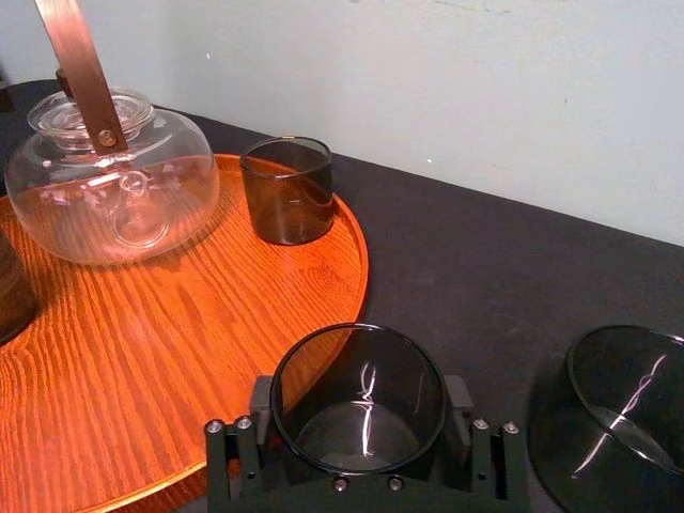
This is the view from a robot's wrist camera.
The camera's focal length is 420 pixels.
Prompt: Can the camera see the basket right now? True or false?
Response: False

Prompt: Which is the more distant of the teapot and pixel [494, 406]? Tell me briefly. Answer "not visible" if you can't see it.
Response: The teapot.

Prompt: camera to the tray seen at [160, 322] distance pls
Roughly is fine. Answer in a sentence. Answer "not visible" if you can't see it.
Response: The camera is 10 inches from the tray seen at [160, 322].

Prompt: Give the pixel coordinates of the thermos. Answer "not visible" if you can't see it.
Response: not visible

